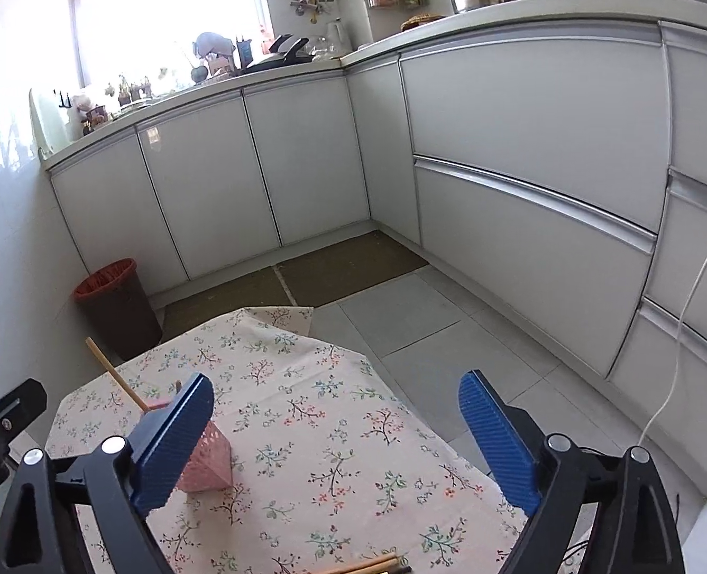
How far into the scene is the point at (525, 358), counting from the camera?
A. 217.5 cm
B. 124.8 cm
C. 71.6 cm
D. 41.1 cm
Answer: C. 71.6 cm
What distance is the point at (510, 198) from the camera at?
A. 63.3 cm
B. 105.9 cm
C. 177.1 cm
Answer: A. 63.3 cm
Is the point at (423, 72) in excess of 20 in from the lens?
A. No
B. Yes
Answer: B. Yes
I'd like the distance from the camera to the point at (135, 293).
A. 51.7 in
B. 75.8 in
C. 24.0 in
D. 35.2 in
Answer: D. 35.2 in
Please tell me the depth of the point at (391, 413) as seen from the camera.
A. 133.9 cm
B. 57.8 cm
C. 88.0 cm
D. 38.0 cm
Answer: D. 38.0 cm
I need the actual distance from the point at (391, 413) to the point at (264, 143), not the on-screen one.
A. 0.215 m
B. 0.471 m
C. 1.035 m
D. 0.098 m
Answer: C. 1.035 m
